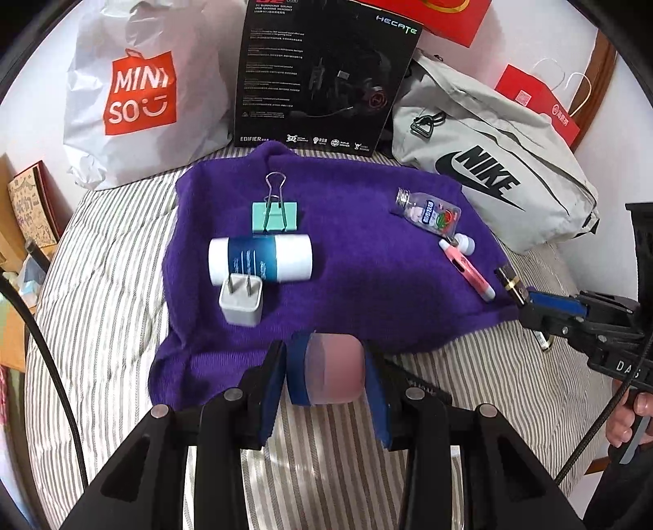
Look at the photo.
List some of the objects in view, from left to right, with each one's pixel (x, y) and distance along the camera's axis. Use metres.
- white charger plug: [240, 298]; 0.156 m
- teal binder clip: [274, 214]; 0.219 m
- purple towel: [381, 278]; 0.222 m
- clear plastic candy bottle: [435, 215]; 0.252 m
- pink and white tube: [471, 274]; 0.239 m

